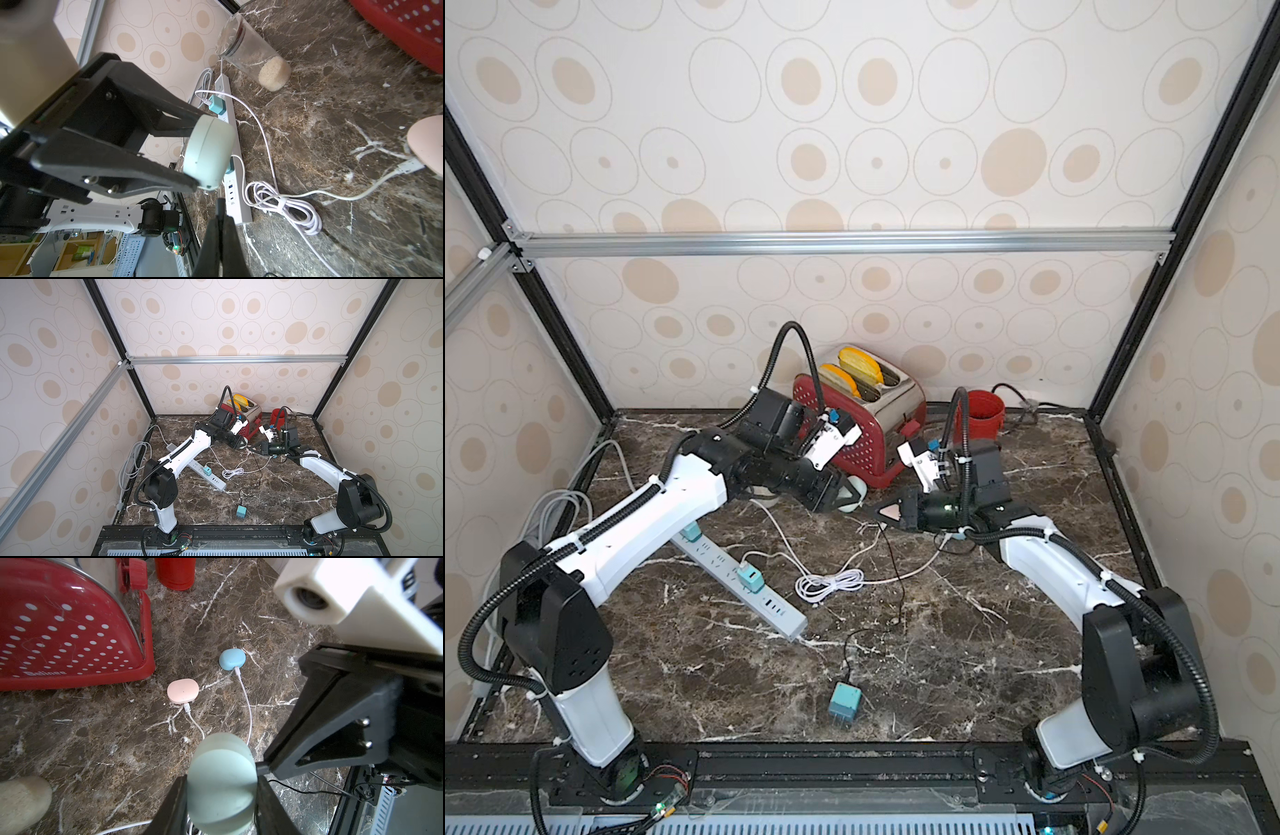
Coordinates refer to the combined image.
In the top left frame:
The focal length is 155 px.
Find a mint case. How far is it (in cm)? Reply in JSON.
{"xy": [208, 153], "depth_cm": 8.7}
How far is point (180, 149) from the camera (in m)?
0.789
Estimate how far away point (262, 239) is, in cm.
28.5
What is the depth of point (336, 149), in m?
0.227
